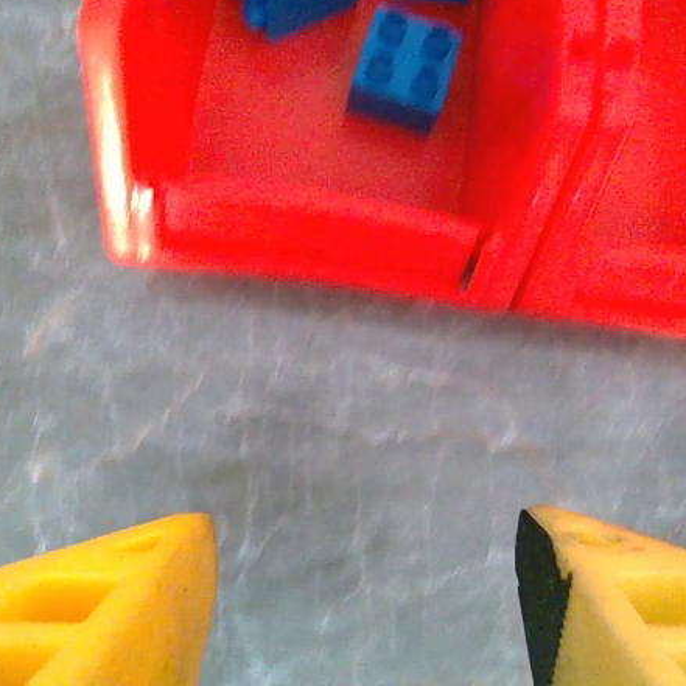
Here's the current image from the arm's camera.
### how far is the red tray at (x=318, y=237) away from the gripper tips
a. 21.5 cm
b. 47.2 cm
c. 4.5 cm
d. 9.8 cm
d

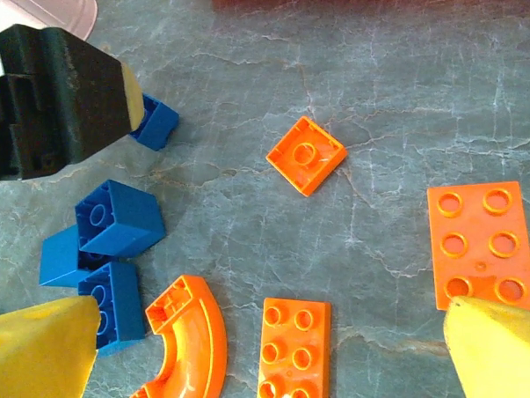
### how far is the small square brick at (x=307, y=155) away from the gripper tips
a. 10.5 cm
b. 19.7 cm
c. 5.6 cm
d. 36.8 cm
a

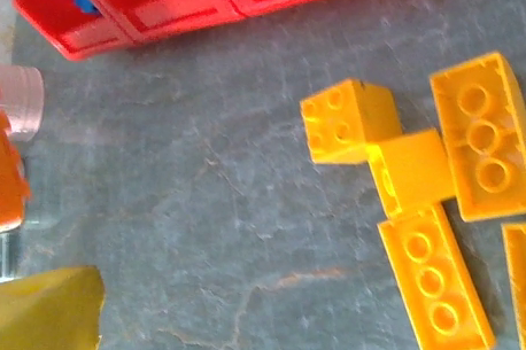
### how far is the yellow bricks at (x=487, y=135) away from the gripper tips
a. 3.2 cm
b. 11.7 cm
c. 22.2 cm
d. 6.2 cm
b

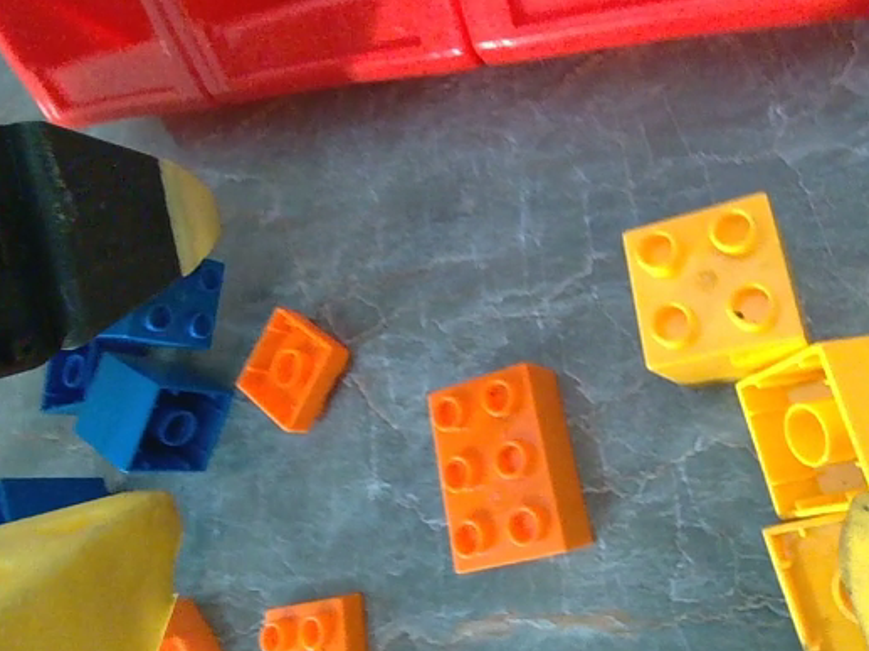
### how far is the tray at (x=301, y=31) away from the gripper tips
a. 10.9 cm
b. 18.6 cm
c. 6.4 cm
b

